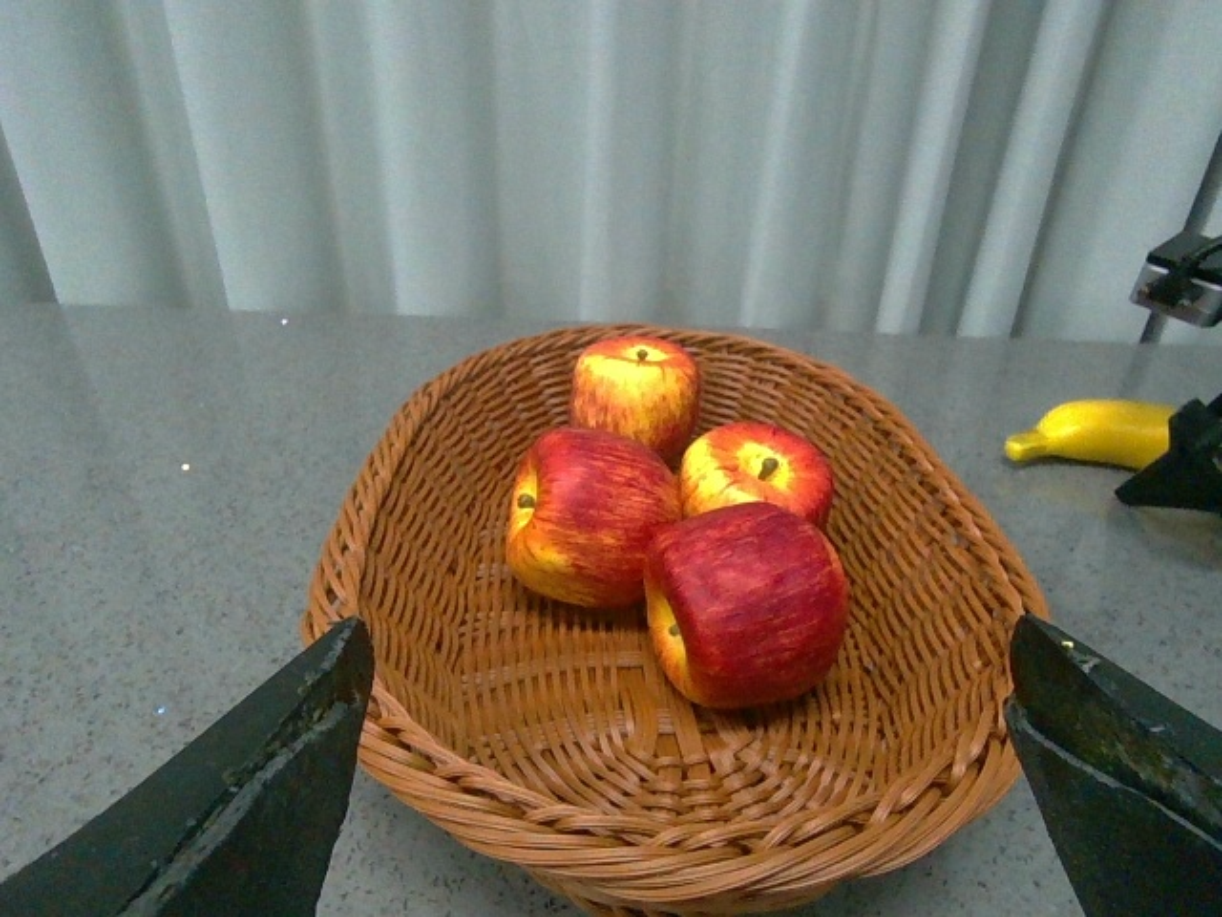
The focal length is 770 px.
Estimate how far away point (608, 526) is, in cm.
27.9
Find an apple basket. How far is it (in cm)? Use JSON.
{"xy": [527, 725], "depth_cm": 26.2}
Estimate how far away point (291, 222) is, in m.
0.650
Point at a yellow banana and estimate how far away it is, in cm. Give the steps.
Location: (1100, 430)
Endpoints: (1088, 460), (1092, 399)
Size in pixels = √((1092 - 1088)² + (460 - 399)²) = 61 px
Actual size ≈ 3.8 cm
Depth = focal length × actual size / size in pixels = 770 × 3.8 / 61 = 48.0 cm
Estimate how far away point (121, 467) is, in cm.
43.2
